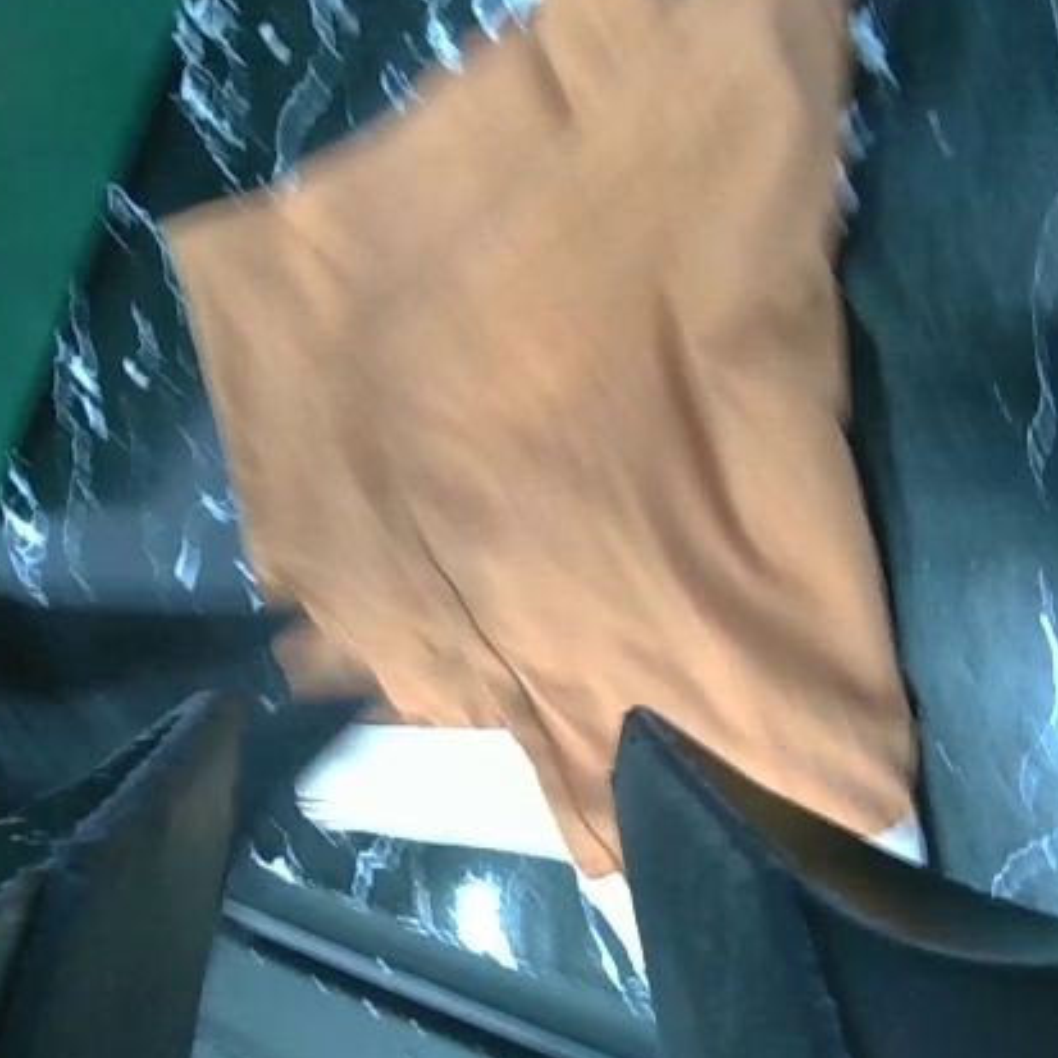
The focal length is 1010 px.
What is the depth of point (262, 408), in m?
0.33
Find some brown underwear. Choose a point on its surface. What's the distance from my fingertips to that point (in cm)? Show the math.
Where the fingertips would meet: pixel (415, 723), depth ≈ 14.9 cm
Brown underwear: pixel (523, 357), depth ≈ 26.0 cm
Forward = object depth - fingertip depth = 26.0 - 14.9 = 11.1 cm
Right of the fingertips ≈ 2.7 cm
Down from the fingertips ≈ -8.0 cm
Distance = √(forward² + right² + down²) = √(11.1² + 2.7² + (-8.0)²) = 13.9 cm
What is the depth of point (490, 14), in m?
0.24
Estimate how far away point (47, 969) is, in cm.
7.5
